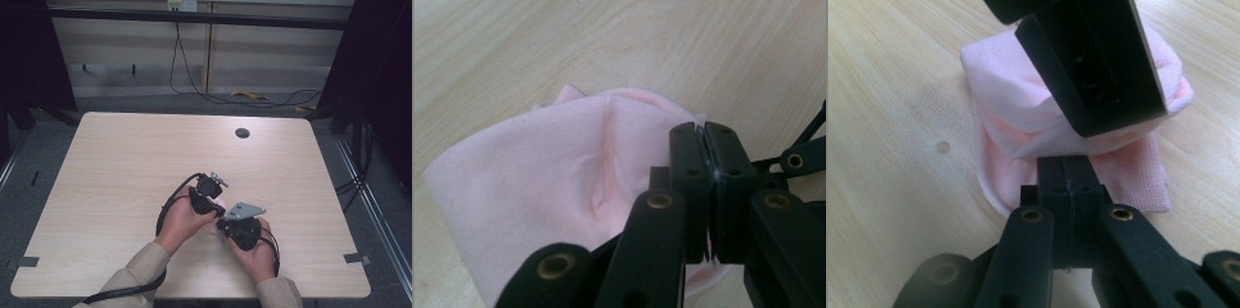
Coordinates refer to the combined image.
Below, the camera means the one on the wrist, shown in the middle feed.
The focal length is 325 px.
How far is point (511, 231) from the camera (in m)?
0.111
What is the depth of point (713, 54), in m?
0.170
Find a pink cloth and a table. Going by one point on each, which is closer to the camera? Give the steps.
Pink cloth: pixel (545, 189), depth ≈ 12.0 cm
Table: pixel (576, 24), depth ≈ 16.3 cm
Compare the depths: 12.0 < 16.3
Answer: pink cloth
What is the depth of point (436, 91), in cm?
14.3
